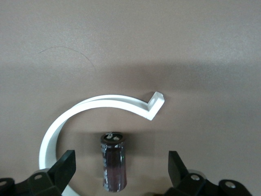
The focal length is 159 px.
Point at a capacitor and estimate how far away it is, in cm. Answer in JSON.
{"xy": [113, 161], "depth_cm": 17.1}
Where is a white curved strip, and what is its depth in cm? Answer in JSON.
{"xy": [98, 106], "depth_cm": 16.0}
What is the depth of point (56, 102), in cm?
18.5
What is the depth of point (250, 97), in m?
0.181
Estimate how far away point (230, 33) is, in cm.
16.6
